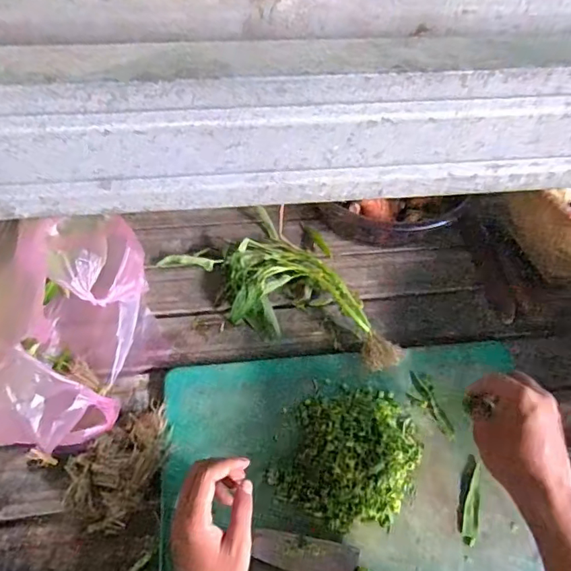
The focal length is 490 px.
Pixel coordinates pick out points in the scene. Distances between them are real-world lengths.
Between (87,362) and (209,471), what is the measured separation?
24.2 cm

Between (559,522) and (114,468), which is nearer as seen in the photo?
(559,522)

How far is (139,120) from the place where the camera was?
202mm

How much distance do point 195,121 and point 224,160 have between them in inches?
0.96

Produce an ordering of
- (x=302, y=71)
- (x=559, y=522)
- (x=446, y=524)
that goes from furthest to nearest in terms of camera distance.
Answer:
(x=446, y=524), (x=559, y=522), (x=302, y=71)

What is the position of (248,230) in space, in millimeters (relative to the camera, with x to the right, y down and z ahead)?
(-58, -86, 772)

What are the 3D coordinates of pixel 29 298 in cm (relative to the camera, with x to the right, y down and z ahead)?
(-25.1, 1.3, 48.1)

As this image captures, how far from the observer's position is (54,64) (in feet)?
0.628

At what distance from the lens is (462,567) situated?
19.81 inches

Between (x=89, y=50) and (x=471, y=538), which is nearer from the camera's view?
(x=89, y=50)

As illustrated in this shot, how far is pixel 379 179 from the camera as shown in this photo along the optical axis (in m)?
0.245

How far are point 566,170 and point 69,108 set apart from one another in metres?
0.239

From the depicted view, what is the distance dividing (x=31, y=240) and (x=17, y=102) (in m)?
0.384

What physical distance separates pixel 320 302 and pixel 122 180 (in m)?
0.476

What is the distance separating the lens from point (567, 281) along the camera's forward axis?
2.306 ft

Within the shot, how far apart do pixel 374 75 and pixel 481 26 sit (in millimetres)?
97

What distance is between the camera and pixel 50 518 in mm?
522

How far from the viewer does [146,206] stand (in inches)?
9.44

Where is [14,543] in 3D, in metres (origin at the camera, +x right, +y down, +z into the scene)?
(-0.281, 0.267, 0.511)

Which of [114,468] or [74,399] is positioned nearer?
[74,399]

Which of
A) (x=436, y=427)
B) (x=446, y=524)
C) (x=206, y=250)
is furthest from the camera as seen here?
(x=206, y=250)

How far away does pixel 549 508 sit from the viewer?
40.5cm

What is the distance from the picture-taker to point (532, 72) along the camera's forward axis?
0.677 ft
